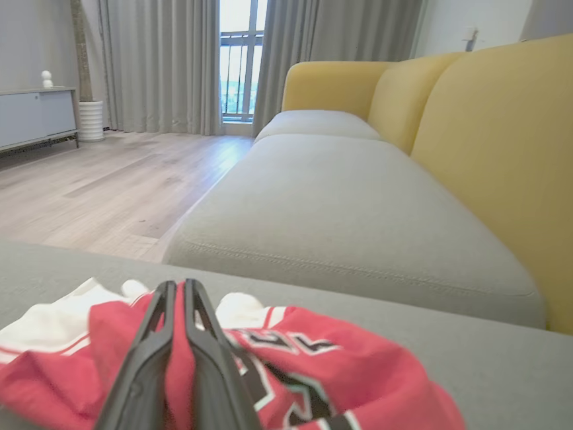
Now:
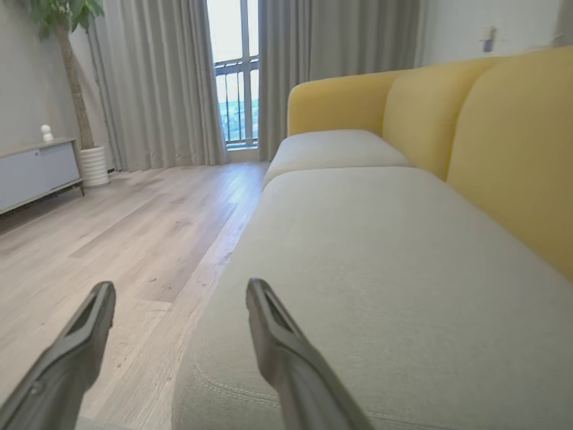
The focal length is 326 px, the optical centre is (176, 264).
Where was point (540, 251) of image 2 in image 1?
[462, 200]
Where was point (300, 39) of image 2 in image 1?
[305, 20]
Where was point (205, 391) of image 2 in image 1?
[187, 249]
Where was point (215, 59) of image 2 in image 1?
[222, 28]
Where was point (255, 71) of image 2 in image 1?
[259, 47]
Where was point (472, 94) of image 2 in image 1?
[440, 79]
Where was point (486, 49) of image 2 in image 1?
[468, 48]
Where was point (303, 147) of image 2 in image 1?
[293, 119]
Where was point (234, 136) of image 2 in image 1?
[231, 109]
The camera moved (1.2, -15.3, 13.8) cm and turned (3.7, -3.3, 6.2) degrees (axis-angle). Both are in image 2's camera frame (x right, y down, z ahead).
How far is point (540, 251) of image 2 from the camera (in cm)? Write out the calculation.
Same point in image 1: (462, 200)
Lens distortion: too large to triangulate
Depth by eye ≈ 58.3 cm
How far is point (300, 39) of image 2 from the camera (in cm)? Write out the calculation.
Same point in image 1: (305, 20)
Lens distortion: too large to triangulate
Depth by eye ≈ 270.1 cm
